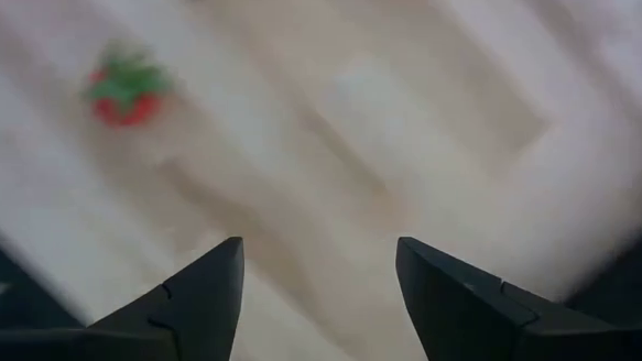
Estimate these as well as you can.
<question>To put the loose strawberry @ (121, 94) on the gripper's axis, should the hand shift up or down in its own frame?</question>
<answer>up</answer>
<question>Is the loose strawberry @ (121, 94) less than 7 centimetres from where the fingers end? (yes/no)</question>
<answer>no</answer>
